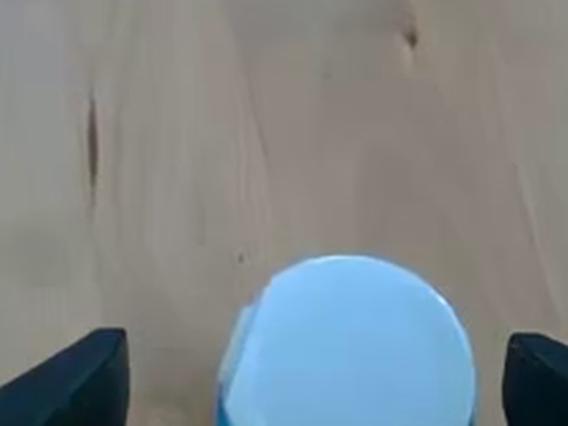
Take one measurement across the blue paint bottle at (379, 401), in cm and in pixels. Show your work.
Real size ≈ 2.8 cm
Edge pixels: (216, 401), (475, 401)
Apparent size = 475 − 216 = 259 px
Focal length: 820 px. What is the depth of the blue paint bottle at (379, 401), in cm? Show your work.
Distance = focal length × real size / apparent size = 820 × 2.8 / 259 = 8.9 cm
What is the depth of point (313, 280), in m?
0.093
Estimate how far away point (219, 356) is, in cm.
18.9
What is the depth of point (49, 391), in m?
0.084
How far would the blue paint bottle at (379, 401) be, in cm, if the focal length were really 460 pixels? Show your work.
Distance = focal length × real size / apparent size = 460 × 2.8 / 259 = 5.0 cm
